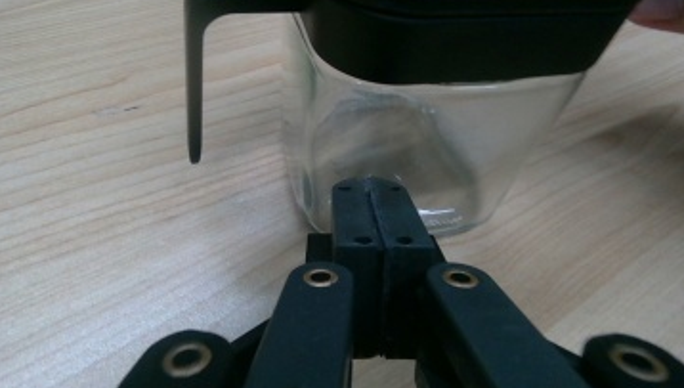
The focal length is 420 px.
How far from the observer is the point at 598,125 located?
202 mm

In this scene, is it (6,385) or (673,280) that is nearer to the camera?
(6,385)

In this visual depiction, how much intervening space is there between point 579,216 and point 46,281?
0.617 feet

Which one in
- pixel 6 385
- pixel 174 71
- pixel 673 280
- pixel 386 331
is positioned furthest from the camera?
pixel 174 71

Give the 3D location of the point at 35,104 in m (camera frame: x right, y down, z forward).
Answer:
(-0.126, -0.037, 0.164)

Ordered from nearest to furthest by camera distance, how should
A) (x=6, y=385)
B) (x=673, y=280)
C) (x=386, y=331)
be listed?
1. (x=386, y=331)
2. (x=6, y=385)
3. (x=673, y=280)

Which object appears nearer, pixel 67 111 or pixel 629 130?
pixel 67 111

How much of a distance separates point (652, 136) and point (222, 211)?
201 millimetres

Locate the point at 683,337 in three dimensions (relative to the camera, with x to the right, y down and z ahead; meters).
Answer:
(0.111, 0.047, 0.139)

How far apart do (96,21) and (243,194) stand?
5.39 inches

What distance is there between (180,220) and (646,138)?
212 mm

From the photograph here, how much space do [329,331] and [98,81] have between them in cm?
17.3

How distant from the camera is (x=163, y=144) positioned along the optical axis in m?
0.159

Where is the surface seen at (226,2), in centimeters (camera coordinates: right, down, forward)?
(-2.7, -4.5, 9.5)

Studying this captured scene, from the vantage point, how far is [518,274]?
0.146 meters

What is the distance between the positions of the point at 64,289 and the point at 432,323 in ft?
0.362

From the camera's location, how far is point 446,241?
149mm

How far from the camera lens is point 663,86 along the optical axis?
0.754 ft

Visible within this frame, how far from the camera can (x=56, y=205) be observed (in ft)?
0.448

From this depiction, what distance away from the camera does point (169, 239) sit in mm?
135

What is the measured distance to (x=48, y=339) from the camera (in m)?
0.112

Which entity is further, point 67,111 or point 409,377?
point 67,111

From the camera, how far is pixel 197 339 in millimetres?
59
